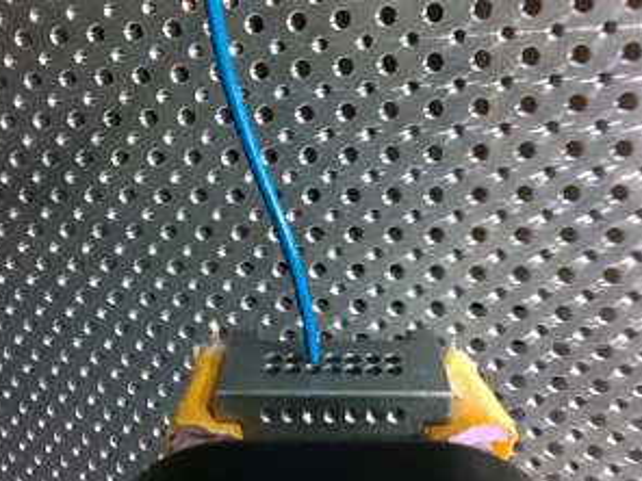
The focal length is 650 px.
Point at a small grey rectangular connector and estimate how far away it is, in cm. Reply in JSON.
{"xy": [374, 393], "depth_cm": 11.8}
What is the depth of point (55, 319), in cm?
38.7
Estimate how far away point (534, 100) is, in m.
0.287
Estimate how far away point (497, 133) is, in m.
0.294
